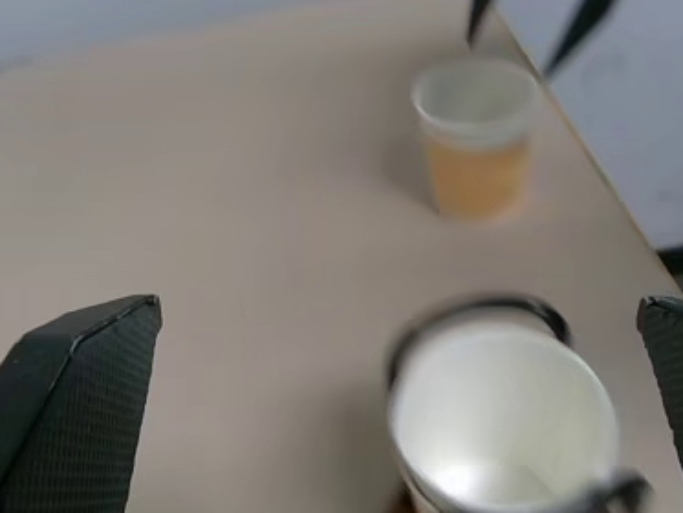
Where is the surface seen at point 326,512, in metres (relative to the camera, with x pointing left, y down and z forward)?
(0.007, 0.120, 0.338)

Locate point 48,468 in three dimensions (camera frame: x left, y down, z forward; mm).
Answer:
(27, 20, 67)

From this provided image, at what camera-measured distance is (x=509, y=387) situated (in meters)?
0.280

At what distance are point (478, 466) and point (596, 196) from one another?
229 mm

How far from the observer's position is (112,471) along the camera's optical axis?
8.2 cm

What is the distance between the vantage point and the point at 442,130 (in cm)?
40.6

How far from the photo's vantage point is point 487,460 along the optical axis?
1.017 ft

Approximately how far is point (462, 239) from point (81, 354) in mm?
397

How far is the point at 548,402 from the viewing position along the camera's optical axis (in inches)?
10.79

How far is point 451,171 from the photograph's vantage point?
0.432 meters

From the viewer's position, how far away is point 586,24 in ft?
1.238

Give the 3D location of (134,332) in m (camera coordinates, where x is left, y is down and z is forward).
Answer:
(0.027, 0.010, 0.093)

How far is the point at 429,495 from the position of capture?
9.06 inches

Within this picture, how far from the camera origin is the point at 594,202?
465 millimetres
